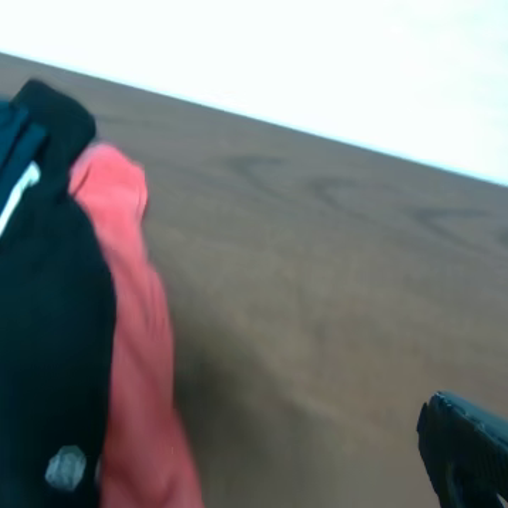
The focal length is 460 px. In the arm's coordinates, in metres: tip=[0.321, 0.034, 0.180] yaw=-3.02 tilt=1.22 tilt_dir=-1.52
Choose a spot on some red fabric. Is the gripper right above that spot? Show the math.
Red fabric: at (149, 477)
Where the gripper would land: below the image
Error right in the image ≈ 0.007 m
Error up in the image ≈ 0.041 m
Image right, in the arm's axes = (cos(yaw), sin(yaw)) = (cos(-3.02), sin(-3.02)) = (-0.993, -0.121)
Image up, in the arm's axes = (-sin(yaw), cos(yaw)) = (0.121, -0.993)
Move = error right · image right + error up · image up = 0.007 · (-0.993, -0.121) + 0.041 · (0.121, -0.993) = (-0.002, -0.042) m
Goal = tip + move = (0.321, 0.034) + (-0.002, -0.042) = (0.319, -0.008) m
Distance to move = √((-0.002)² + (-0.042)²) = 0.042 m
Lined up (within 0.02 m)? 0.042 ≥ 0.02, so no
